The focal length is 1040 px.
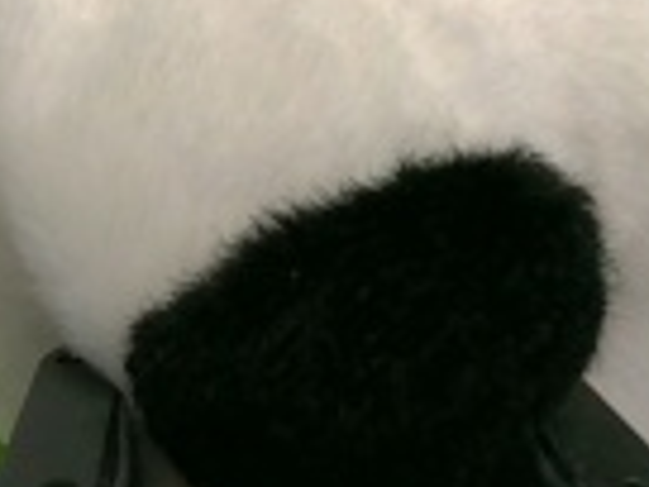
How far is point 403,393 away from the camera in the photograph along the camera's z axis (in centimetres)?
8.2

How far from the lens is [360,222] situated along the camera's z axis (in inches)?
3.89

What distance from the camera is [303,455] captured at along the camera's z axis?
3.38 inches

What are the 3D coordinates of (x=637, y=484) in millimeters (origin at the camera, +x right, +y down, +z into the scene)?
(23, 18, 78)

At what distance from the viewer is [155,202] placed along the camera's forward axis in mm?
101

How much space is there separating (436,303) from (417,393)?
1.2 cm

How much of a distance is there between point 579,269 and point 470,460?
0.02 meters

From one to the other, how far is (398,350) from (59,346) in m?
0.03

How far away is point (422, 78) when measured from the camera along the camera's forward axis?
10.0 centimetres

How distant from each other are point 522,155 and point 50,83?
0.05 m

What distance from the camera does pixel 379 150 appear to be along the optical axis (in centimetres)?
9.9

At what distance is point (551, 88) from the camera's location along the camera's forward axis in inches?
4.11

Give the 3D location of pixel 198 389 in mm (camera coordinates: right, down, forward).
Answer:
(-11, 12, 85)

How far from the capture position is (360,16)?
10.1 centimetres

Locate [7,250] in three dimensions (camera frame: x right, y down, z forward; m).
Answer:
(-0.030, 0.001, 0.095)

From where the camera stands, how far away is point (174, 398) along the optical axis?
8.4 cm

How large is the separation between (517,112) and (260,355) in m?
0.03
